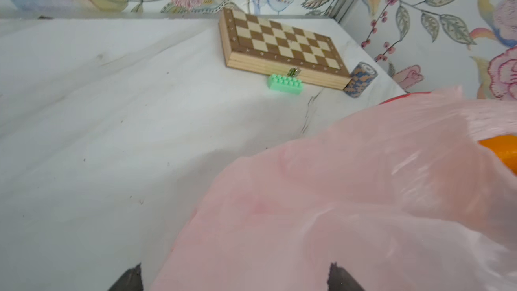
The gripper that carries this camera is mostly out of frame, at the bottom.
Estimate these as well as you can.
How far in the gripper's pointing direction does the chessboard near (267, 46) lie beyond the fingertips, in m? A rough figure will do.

Still 0.40 m.

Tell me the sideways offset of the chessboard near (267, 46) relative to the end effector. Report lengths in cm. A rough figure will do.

I'd say 5 cm to the right.

